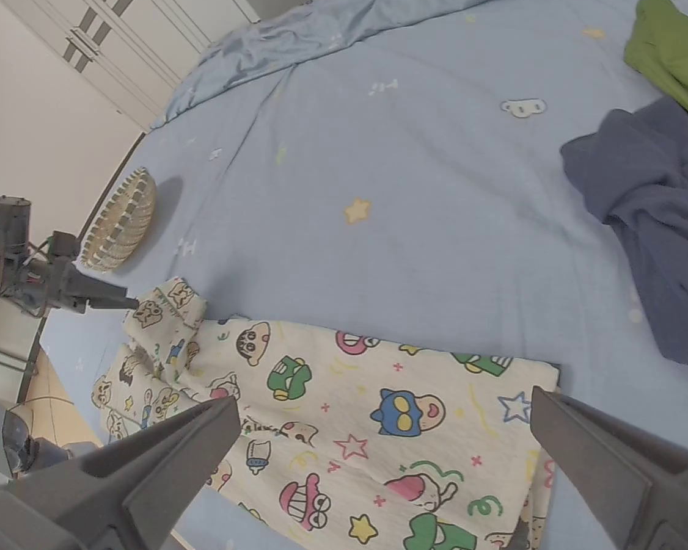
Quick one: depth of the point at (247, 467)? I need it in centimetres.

26.1 centimetres

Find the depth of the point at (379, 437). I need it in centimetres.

22.9 centimetres

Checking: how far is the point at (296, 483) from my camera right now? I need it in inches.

9.6 inches

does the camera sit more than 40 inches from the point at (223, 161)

No

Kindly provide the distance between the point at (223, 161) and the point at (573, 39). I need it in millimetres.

650 millimetres

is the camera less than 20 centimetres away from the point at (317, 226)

No

